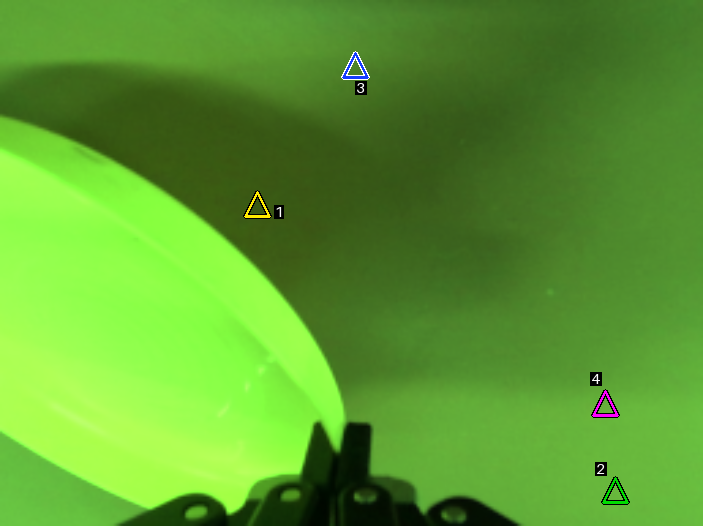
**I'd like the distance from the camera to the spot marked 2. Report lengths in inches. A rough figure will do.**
11 inches

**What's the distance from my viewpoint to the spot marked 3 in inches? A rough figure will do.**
6 inches

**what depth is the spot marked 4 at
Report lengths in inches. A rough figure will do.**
10 inches

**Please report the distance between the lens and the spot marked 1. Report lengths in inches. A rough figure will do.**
8 inches

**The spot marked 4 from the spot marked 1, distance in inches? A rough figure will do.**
7 inches

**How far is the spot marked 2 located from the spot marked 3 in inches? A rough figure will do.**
10 inches

